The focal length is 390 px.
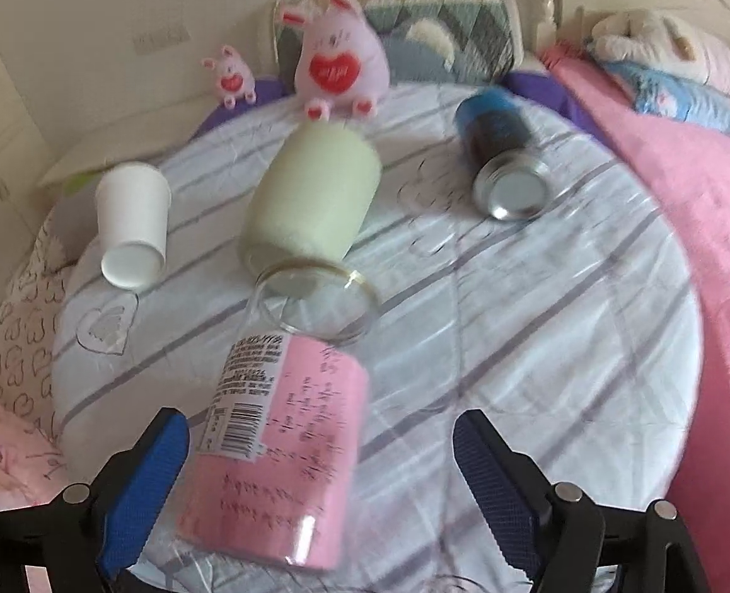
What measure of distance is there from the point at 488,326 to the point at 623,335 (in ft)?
0.30

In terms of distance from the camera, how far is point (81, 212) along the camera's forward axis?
0.98 m

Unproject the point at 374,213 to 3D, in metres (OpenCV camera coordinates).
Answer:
(0.008, -0.063, 0.296)

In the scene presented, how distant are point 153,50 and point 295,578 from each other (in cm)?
164.9

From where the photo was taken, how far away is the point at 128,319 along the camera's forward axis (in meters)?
0.25

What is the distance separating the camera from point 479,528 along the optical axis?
14.9 cm

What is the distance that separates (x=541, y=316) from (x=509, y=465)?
0.500ft

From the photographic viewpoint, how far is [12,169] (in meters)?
1.24

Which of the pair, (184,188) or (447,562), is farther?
(184,188)

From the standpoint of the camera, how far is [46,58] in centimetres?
105.3

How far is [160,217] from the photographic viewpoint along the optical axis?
281 millimetres

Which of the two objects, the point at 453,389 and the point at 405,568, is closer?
the point at 405,568

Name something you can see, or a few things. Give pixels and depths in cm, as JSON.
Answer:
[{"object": "striped cloth", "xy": [548, 334], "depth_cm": 20.8}]

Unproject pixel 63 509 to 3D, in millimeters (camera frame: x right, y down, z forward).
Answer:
(-63, 46, 55)

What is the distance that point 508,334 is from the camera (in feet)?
0.70

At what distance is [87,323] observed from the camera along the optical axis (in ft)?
0.84

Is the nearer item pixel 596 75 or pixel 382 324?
pixel 382 324

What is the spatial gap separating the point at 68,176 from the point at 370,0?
1251mm
